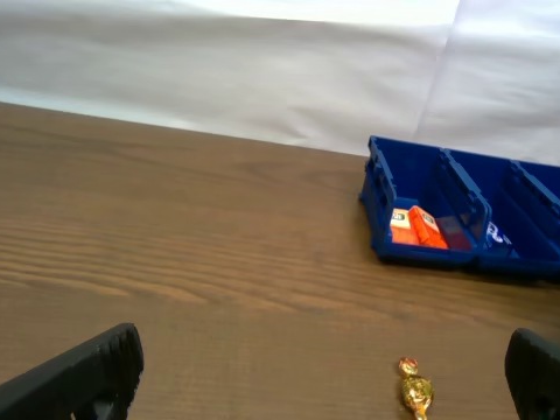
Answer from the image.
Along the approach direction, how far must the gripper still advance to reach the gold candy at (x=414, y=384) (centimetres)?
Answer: Around 11.8 centimetres.
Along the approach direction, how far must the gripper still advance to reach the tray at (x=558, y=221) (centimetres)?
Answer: Around 30.0 centimetres.
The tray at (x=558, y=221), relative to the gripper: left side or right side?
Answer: Right.
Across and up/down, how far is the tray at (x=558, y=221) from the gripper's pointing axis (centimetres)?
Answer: Right 24.0 centimetres / down 11.5 centimetres.
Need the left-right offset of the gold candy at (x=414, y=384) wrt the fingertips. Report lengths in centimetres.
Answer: Right 6.3 centimetres.
